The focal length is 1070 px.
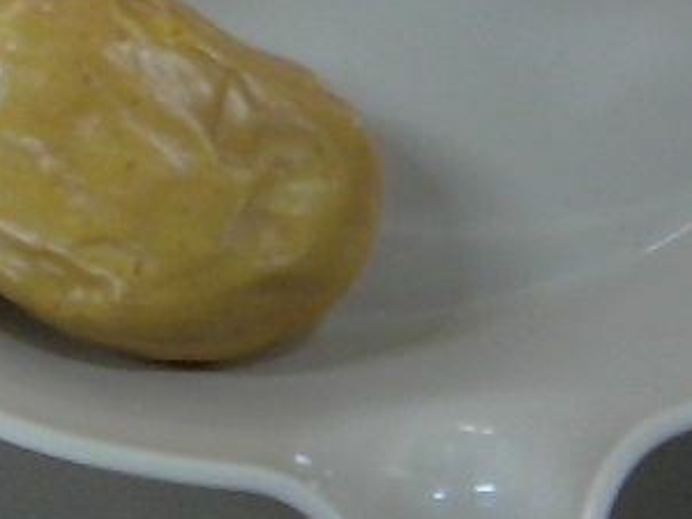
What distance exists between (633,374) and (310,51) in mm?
82

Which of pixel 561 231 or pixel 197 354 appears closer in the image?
pixel 197 354

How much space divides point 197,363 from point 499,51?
80mm

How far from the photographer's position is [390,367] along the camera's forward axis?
7.26 inches

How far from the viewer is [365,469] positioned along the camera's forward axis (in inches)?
6.09

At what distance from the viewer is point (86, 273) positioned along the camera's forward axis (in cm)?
15.2

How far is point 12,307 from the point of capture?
0.545ft

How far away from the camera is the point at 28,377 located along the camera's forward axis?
6.07 inches

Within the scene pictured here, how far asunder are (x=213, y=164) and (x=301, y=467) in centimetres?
4.4

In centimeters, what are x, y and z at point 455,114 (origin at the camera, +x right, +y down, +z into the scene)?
(2.0, -2.7, 20.0)

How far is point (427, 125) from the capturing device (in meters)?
0.20

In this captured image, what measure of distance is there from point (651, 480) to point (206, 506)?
81 mm

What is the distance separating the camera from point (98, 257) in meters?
0.15

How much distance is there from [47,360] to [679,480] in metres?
0.12

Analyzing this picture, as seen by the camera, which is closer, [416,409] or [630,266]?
[416,409]

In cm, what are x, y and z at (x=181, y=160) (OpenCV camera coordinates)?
(-2.4, -1.4, 15.2)

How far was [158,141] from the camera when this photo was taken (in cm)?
15.1

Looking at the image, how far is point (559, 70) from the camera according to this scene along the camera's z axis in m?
0.20

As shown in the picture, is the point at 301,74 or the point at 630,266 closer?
the point at 301,74

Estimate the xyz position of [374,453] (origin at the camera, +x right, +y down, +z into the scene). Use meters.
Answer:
(0.004, 0.027, 0.157)

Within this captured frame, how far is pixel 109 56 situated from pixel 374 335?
75mm
